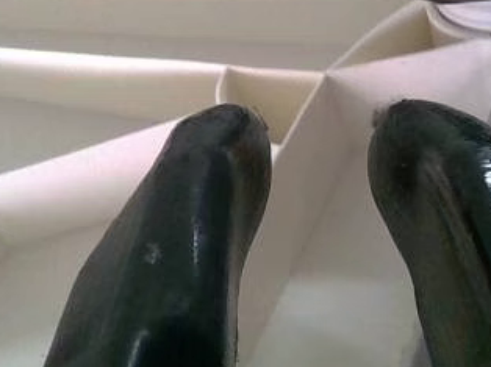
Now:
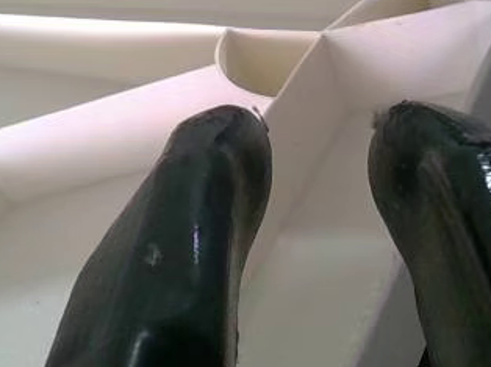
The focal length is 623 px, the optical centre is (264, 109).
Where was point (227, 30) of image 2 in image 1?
[227, 69]
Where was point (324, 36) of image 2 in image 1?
[327, 77]
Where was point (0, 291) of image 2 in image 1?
[4, 346]
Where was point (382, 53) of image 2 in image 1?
[386, 94]
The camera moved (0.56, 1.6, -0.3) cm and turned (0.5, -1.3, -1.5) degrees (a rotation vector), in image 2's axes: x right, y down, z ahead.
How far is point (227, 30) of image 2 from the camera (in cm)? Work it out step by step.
Same point in image 1: (227, 69)
Lens distortion: small
Corrected for the turn = (227, 69) rotated by (-0.5, 1.3, 1.5) degrees = (242, 74)
Shift in y = 74 - 30 = 44 px
Pixels from centre = 74 - 109 = -35 px
Depth = (focal length × move down - pixels from centre × move ahead) / shift = (623 × 1.6 - (-35) × (-0.3)) / 44 = (996.8 - 10.5) / 44 = 986.3 / 44 = 22.4 cm
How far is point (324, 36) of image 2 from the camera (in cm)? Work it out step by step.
Same point in image 1: (327, 77)
Lens distortion: small
Corrected for the turn = (327, 77) rotated by (-0.5, 1.3, 1.5) degrees = (342, 84)
Shift in y = 84 - 36 = 48 px
Pixels from centre = 84 - 109 = -25 px
Depth = (focal length × move down - pixels from centre × move ahead) / shift = (623 × 1.6 - (-25) × (-0.3)) / 48 = (996.8 - 7.5) / 48 = 989.3 / 48 = 20.6 cm
